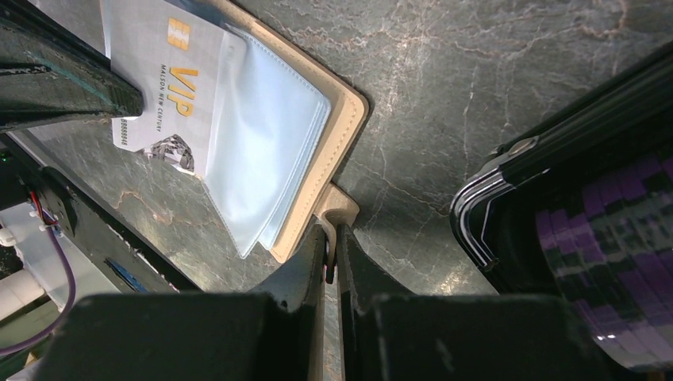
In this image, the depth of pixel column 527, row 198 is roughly 74mm.
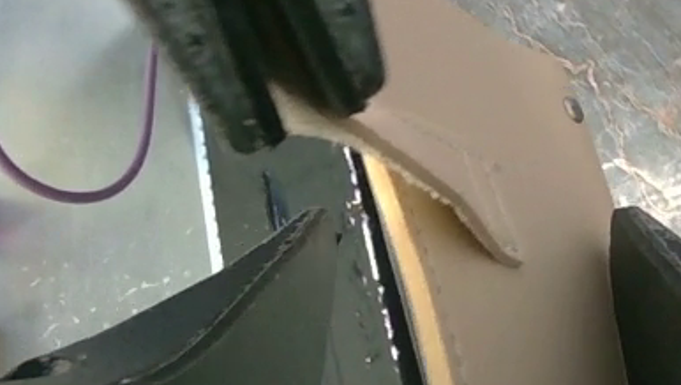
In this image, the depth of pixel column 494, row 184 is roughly 120mm.
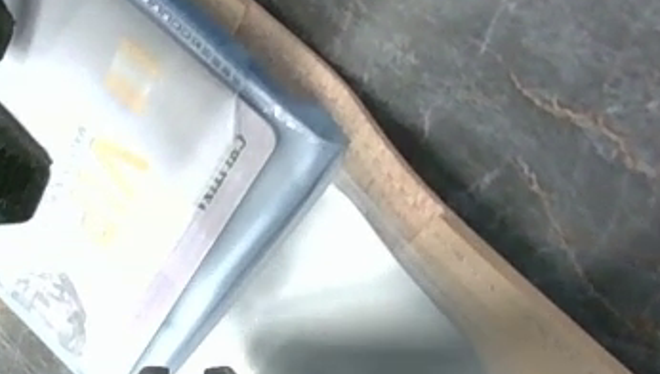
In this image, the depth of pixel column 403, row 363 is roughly 136mm.
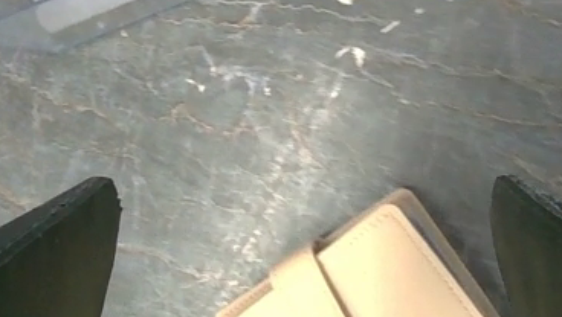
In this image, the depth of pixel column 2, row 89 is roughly 332mm.
